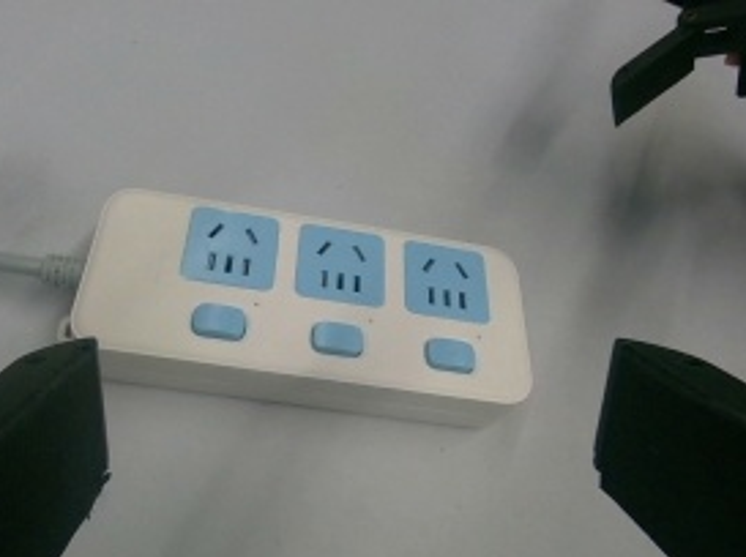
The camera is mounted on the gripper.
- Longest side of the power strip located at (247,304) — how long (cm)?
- It measures roughly 16.4 cm.
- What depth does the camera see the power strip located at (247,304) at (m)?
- It's about 0.214 m away.
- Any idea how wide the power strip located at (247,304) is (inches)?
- Around 2.9 in across.
